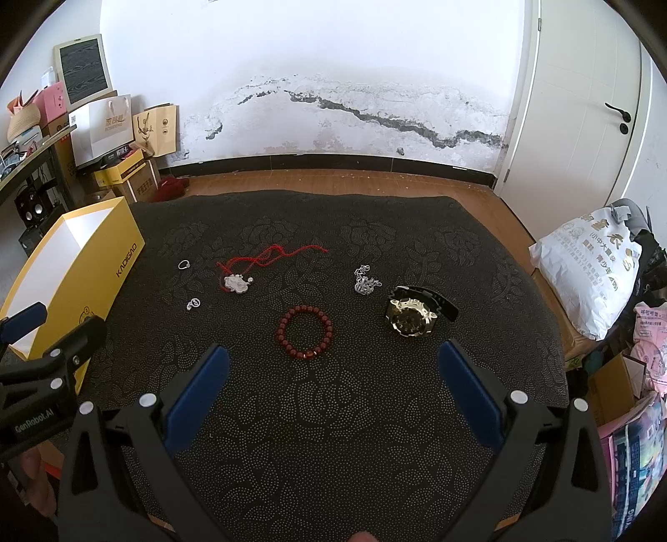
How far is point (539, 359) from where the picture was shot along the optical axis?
0.25 m

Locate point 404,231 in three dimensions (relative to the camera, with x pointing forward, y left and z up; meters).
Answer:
(0.421, -0.117, 0.071)

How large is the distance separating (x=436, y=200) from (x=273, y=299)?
1.313ft

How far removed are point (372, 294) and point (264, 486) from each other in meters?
0.26

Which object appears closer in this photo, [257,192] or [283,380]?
[283,380]

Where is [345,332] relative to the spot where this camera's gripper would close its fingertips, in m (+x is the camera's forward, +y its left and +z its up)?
(0.159, -0.011, -0.031)

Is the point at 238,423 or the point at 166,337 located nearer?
the point at 238,423

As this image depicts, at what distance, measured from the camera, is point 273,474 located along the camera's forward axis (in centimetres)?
17.6

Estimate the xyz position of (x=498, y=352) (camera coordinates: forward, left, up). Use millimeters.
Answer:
(265, -207, -100)

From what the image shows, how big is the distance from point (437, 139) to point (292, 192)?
137.2 cm

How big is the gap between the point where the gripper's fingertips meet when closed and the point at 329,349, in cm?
15.1

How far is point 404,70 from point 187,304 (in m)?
1.57

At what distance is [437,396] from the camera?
0.764 feet

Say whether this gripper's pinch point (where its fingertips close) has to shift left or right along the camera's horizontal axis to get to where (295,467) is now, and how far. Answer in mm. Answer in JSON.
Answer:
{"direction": "left", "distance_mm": 37}

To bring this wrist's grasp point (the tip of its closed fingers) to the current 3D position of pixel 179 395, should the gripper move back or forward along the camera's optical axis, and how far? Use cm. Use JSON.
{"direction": "back", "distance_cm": 6.2}

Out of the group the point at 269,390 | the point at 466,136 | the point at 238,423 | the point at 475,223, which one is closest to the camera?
the point at 238,423

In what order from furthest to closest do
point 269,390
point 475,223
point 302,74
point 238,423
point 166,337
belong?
point 302,74, point 475,223, point 166,337, point 269,390, point 238,423

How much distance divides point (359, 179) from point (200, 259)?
4.339ft

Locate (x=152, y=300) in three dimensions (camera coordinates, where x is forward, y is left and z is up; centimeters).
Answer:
(30.2, 26.6, -3.9)

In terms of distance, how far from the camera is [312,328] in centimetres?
29.1

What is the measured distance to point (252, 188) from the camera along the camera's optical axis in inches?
55.35

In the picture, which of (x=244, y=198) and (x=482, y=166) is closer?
(x=244, y=198)

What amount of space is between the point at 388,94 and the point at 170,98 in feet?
4.57

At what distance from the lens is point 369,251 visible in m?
0.38

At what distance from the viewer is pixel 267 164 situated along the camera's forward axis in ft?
5.06

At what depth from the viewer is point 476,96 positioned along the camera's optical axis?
45.14 inches

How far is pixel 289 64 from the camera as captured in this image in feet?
3.53
